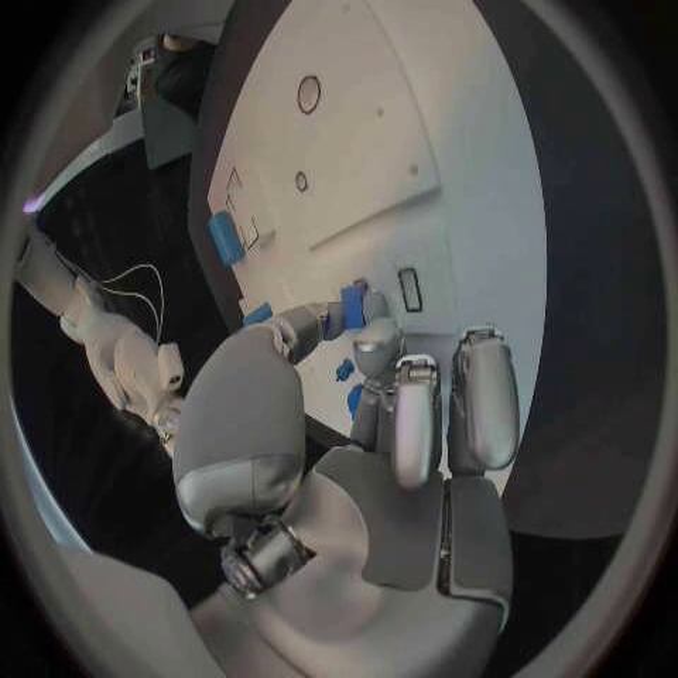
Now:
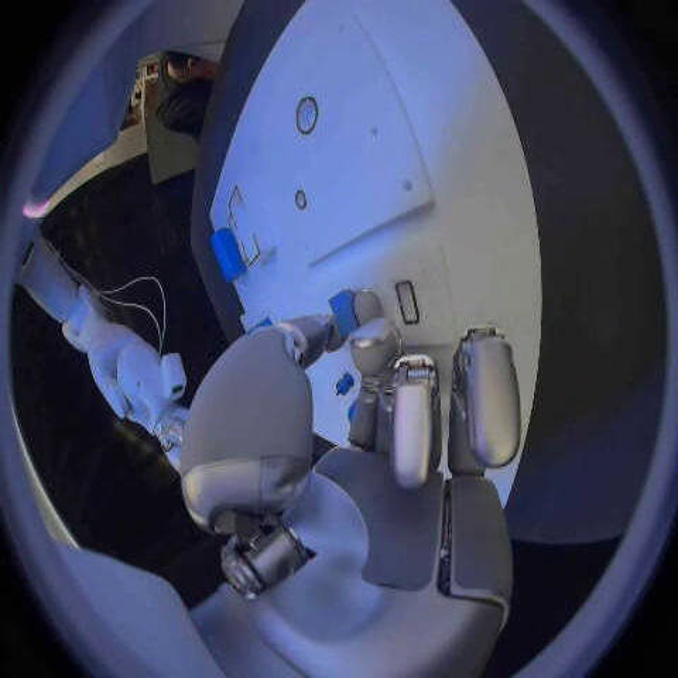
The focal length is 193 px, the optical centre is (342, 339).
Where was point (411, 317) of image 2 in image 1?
[414, 305]
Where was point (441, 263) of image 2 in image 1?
[446, 251]
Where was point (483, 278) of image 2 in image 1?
[489, 269]
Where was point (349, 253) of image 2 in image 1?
[351, 238]
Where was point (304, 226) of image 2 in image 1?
[304, 210]
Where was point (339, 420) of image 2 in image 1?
[339, 406]
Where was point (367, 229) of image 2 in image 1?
[370, 213]
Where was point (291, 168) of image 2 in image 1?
[291, 150]
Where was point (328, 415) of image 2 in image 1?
[327, 402]
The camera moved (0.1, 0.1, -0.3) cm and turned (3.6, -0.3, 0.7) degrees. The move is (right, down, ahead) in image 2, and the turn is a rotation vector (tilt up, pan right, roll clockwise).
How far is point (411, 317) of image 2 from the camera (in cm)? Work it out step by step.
Same point in image 1: (414, 305)
Lens distortion: small
With the camera's turn undone = (414, 305) rotated by (-3.6, 0.3, -0.7) degrees = (414, 316)
Parallax in x = 414 - 411 = 3 px, too small to triangulate
Estimated depth ≈ 11.7 cm
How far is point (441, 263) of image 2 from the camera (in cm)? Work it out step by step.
Same point in image 1: (446, 251)
Lens distortion: too large to triangulate
Estimated depth ≈ 9.5 cm
